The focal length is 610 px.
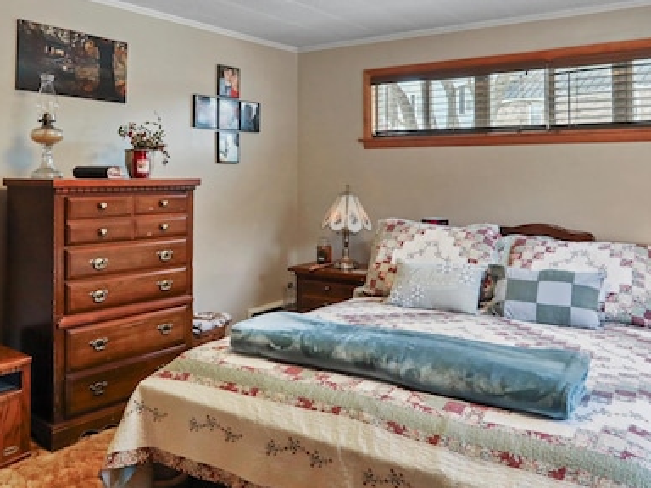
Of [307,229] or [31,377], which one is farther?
[307,229]

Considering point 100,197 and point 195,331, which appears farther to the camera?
point 195,331

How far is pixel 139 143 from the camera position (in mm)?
3284

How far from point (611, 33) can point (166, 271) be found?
117 inches

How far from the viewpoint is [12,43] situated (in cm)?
297

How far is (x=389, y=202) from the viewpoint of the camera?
4.60m

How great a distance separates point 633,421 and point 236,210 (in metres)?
3.10

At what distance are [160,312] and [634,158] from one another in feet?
9.46

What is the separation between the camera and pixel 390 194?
4588 millimetres

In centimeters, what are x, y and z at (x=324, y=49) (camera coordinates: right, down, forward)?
(-1, -156, 479)

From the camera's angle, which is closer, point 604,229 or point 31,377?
point 31,377

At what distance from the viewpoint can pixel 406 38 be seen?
444 cm

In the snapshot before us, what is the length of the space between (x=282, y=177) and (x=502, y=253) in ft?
6.29

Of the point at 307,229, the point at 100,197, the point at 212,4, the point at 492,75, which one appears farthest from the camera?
the point at 307,229

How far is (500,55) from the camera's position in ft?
13.5

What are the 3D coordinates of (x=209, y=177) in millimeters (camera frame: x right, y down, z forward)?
(-835, -481, 4265)

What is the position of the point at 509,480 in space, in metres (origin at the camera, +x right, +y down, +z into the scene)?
(0.47, 0.61, 1.71)

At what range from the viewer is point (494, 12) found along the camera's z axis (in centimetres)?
390

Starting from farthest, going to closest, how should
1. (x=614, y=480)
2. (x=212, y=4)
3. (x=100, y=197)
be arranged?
1. (x=212, y=4)
2. (x=100, y=197)
3. (x=614, y=480)

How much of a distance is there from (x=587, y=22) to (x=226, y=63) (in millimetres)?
2355

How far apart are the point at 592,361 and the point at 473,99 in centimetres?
232

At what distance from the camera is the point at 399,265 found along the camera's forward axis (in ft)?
11.6

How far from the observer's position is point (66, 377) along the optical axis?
9.29 feet
